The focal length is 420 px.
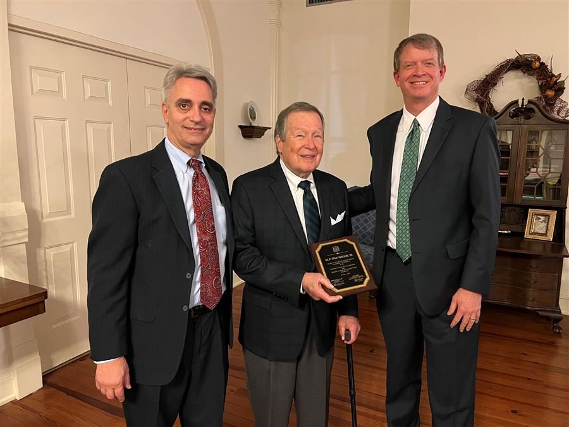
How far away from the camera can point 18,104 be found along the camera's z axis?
2.57 m

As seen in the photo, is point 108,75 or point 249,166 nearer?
point 108,75

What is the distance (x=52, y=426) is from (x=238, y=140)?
3225 mm

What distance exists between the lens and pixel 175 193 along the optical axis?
1343 millimetres

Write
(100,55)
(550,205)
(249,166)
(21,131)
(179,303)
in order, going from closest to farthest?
1. (179,303)
2. (21,131)
3. (100,55)
4. (550,205)
5. (249,166)

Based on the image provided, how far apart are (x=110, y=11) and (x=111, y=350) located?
108 inches

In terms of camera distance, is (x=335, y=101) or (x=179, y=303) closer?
(x=179, y=303)

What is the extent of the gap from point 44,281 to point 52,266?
0.36 ft

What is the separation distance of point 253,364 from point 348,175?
388 centimetres

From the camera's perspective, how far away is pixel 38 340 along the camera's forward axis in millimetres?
2805

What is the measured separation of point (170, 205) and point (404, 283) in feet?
3.35

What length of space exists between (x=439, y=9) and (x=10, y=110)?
12.4 feet

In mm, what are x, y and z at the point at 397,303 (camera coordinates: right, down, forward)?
(489, 387, 1797)

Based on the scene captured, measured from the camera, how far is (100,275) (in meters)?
1.26

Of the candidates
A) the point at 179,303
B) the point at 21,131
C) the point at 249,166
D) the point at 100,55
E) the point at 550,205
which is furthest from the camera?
the point at 249,166

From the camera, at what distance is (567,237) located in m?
3.85

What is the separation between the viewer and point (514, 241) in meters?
3.77

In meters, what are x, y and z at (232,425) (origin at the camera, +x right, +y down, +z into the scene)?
(-0.29, 1.17, 2.31)

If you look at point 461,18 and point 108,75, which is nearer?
point 108,75

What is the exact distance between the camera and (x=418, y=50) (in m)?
1.62

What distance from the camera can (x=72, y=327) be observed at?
9.96 ft

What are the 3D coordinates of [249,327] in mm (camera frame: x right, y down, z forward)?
(-136, 444, 1618)

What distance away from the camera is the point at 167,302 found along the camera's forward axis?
1333 mm
